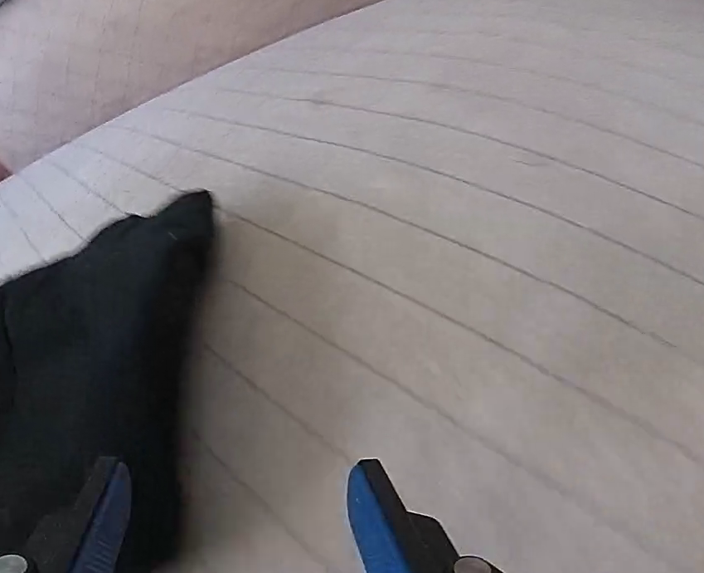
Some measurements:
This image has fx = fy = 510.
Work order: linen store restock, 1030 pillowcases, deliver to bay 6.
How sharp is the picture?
Somewhat soft and blurry
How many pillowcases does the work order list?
1030 pillowcases
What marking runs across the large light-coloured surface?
It has thin, dark, roughly parallel lines running across it.
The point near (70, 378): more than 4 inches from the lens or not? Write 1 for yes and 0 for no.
1
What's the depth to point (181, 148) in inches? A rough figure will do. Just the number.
15
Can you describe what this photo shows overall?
A pale, lined surface that looks like fabric fills most of the view, with a piece of dark cloth lying on it at the left. Two gripper fingers with blue parts reach in from the bottom edge. A pinkish area shows in the upper left corner.
